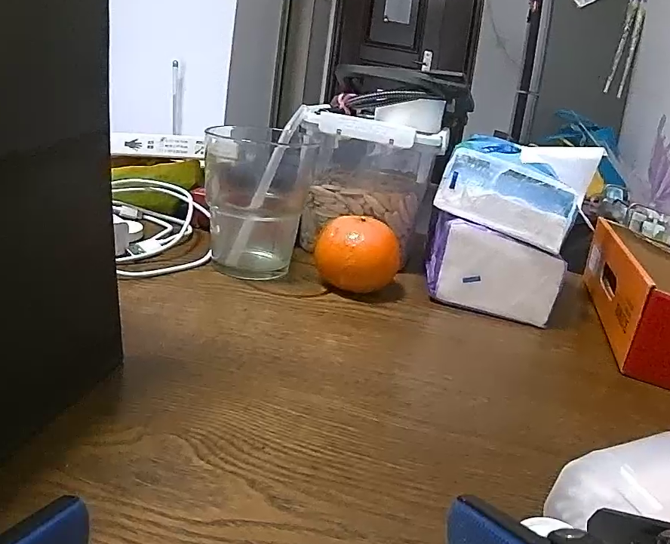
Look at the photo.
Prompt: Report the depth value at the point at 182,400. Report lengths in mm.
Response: The distance from the camera to the point at 182,400 is 271 mm.

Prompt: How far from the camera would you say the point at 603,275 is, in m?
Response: The z-distance from the camera to the point at 603,275 is 0.487 m.

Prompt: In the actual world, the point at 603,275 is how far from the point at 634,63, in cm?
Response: A string stretched from the point at 603,275 to the point at 634,63 would measure 274.8 cm.

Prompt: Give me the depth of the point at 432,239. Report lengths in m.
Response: Seen from the camera, the point at 432,239 lies at a depth of 0.447 m.

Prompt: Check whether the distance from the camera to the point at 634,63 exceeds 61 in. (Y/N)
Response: Y

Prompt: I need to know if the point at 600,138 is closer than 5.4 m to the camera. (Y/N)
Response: Y

